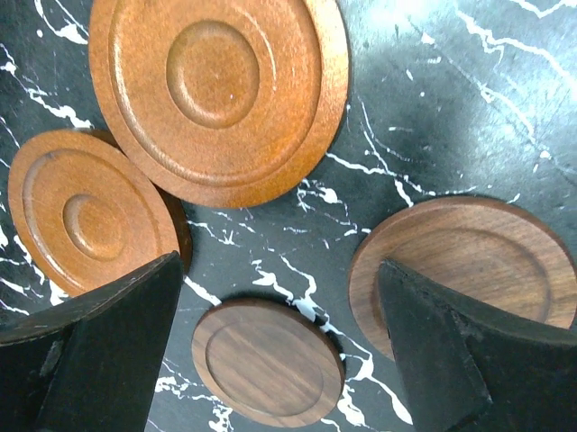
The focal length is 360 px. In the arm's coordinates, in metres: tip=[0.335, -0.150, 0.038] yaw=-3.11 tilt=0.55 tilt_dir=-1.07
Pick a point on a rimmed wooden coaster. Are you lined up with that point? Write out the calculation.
Rimmed wooden coaster: at (480, 247)
Spot straight below the gripper: (290, 241)
Gap right in the image ≈ 0.078 m
Gap up in the image ≈ 0.012 m
Image right, in the arm's axes = (cos(yaw), sin(yaw)) = (cos(-3.11), sin(-3.11)) = (-1.000, -0.032)
Image up, in the arm's axes = (-sin(yaw), cos(yaw)) = (0.032, -1.000)
Move = gap right · image right + gap up · image up = 0.078 · (-1.000, -0.032) + 0.012 · (0.032, -1.000) = (-0.078, -0.014) m
Goal = tip + move = (0.335, -0.150) + (-0.078, -0.014) = (0.257, -0.164) m
Distance to move = √((-0.078)² + (-0.014)²) = 0.079 m
Lined up (within 0.02 m)? 0.079 ≥ 0.02, so no
